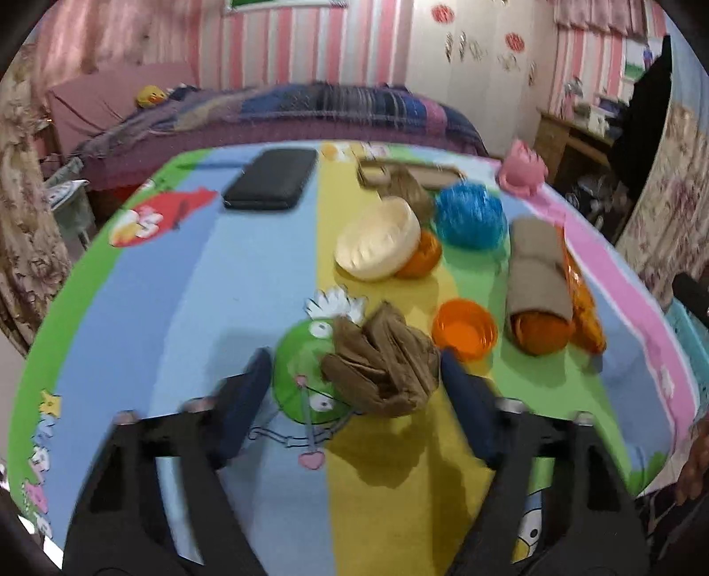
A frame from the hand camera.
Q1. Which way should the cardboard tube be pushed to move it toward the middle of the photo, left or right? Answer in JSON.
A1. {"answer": "left"}

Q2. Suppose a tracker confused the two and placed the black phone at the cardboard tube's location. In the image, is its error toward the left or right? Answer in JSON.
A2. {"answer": "right"}

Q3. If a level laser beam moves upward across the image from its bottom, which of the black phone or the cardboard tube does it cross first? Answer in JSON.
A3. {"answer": "the cardboard tube"}

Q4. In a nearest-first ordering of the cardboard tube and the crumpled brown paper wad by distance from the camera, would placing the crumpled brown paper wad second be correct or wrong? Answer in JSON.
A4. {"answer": "wrong"}

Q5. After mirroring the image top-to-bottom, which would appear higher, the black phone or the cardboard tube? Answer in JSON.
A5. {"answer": "the cardboard tube"}

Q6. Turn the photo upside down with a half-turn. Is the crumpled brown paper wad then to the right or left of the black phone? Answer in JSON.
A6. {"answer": "left"}

